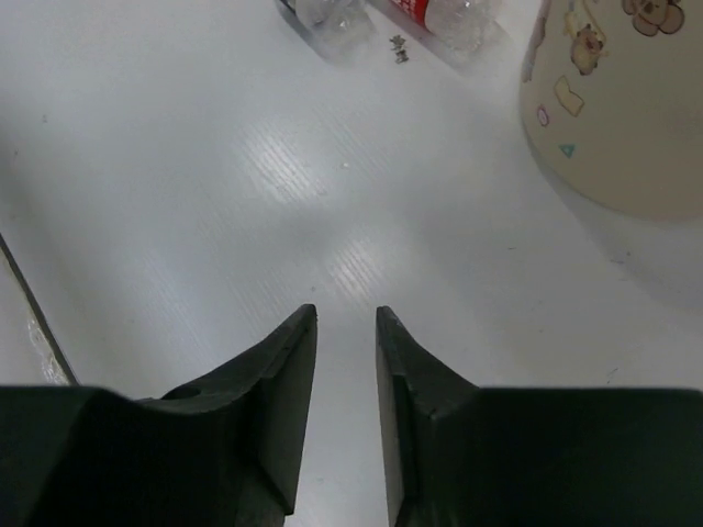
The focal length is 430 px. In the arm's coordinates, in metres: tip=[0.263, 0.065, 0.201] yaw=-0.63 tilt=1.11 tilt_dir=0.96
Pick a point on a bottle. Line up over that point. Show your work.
Bottle: pixel (459, 22)
Spot straight below the gripper: (367, 342)
Gap right in the image ≈ 0.077 m
Gap up in the image ≈ 0.257 m
Image right, in the arm's axes = (cos(yaw), sin(yaw)) = (cos(-0.63), sin(-0.63)) = (0.808, -0.589)
Image up, in the arm's axes = (-sin(yaw), cos(yaw)) = (0.589, 0.808)
Move = gap right × image right + gap up × image up = 0.077 × (0.808, -0.589) + 0.257 × (0.589, 0.808) = (0.214, 0.162) m
Target = tip + move = (0.263, 0.065) + (0.214, 0.162) = (0.477, 0.227) m
Length of the move = √(0.214² + 0.162²) = 0.268 m
Already lined up (within 0.02 m)? 0.268 ≥ 0.02, so no
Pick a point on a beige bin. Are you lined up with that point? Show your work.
Beige bin: pixel (611, 92)
Spot straight below the gripper: (367, 342)
Gap right in the image ≈ 0.140 m
Gap up in the image ≈ 0.129 m
Image right, in the arm's axes = (cos(yaw), sin(yaw)) = (cos(-0.63), sin(-0.63)) = (0.808, -0.589)
Image up, in the arm's axes = (-sin(yaw), cos(yaw)) = (0.589, 0.808)
Move = gap right × image right + gap up × image up = 0.140 × (0.808, -0.589) + 0.129 × (0.589, 0.808) = (0.189, 0.022) m
Target = tip + move = (0.263, 0.065) + (0.189, 0.022) = (0.452, 0.087) m
Length of the move = √(0.189² + 0.022²) = 0.190 m
Lined up (within 0.02 m)? 0.190 ≥ 0.02, so no
